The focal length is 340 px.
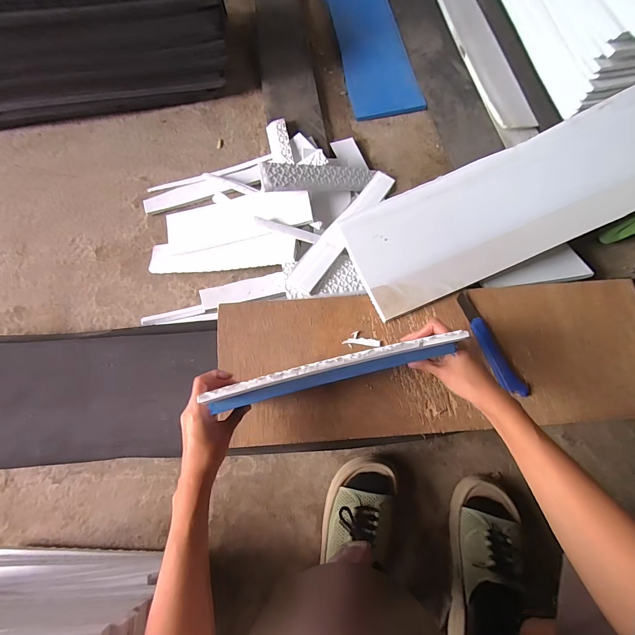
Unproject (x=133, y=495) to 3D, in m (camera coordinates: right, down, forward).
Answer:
(-0.297, 0.287, 0.549)

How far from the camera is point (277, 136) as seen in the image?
709mm

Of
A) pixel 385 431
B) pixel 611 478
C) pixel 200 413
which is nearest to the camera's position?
pixel 200 413

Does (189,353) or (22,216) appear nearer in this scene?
(189,353)

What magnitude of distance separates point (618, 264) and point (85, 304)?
1033 millimetres

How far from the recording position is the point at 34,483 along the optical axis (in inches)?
21.79

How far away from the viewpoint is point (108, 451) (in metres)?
0.494

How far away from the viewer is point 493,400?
0.382 meters

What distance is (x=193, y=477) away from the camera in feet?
1.207

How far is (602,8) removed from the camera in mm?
511

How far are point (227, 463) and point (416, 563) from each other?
0.332 m

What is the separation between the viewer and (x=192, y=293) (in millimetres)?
653

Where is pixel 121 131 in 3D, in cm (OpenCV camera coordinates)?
(-43.5, -41.3, 75.4)

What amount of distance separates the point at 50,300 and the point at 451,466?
2.564ft

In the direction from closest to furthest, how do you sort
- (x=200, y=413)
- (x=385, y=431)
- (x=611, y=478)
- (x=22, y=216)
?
(x=200, y=413), (x=385, y=431), (x=611, y=478), (x=22, y=216)

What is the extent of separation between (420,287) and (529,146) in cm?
31.6

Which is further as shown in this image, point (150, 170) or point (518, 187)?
point (150, 170)

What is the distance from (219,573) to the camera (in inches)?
20.05

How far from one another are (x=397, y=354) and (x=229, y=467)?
37.8cm

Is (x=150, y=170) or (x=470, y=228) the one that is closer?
(x=470, y=228)

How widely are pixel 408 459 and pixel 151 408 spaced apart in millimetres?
414

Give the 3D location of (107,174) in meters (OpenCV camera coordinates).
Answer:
(-0.443, -0.302, 0.719)

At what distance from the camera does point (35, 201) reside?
700mm
